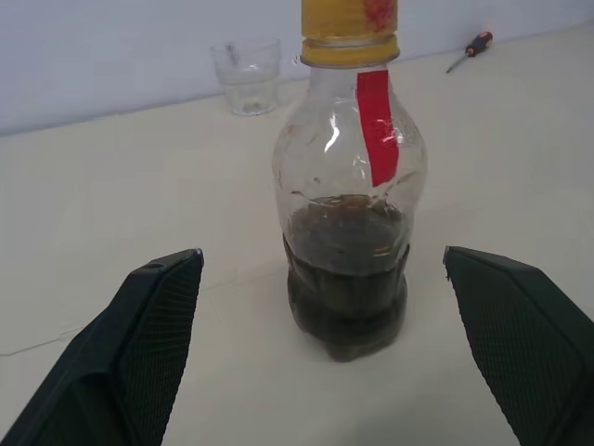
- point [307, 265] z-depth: 15.8 centimetres.
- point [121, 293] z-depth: 7.1 centimetres.
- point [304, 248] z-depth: 15.2 centimetres.
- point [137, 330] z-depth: 6.5 centimetres.
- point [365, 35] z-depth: 10.0 centimetres.
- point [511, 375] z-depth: 7.3 centimetres.
